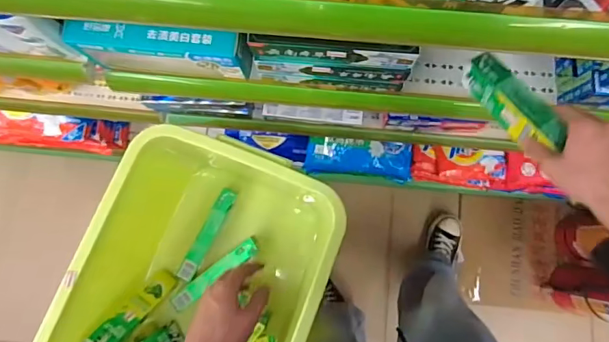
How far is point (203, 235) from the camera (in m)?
0.909
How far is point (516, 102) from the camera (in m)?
0.520
